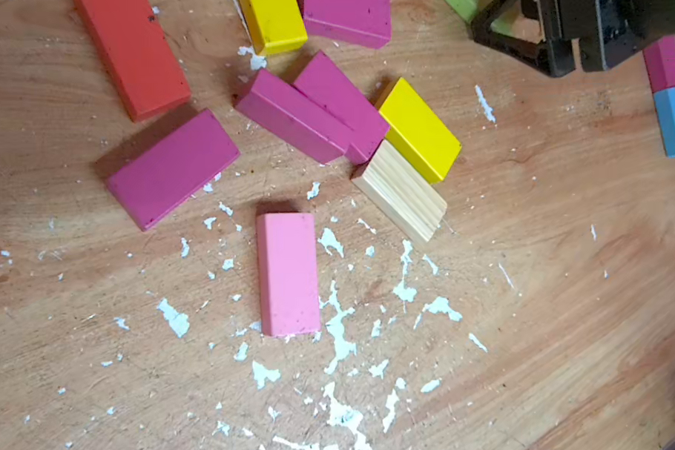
**The magenta block at column 181, row 164: how long (inches)? Reply in plain English.**
My estimate is 2.4 in.

**Find the depth of the blue block at column 670, row 102. [inches] Reply in plain English.**
It's roughly 17.3 in from the lens.

